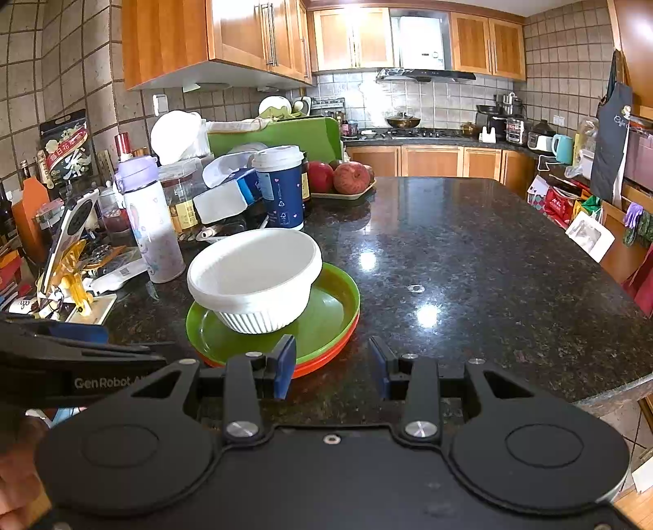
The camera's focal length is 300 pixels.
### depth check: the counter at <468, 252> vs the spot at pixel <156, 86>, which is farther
the spot at pixel <156, 86>

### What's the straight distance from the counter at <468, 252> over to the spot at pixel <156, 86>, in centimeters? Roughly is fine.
118 centimeters

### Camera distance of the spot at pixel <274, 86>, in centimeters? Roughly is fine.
211 centimeters

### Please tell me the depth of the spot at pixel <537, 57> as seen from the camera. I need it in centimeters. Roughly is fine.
191 centimeters

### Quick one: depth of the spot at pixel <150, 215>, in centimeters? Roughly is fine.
39 centimeters

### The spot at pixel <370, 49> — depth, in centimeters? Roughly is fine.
232 centimeters

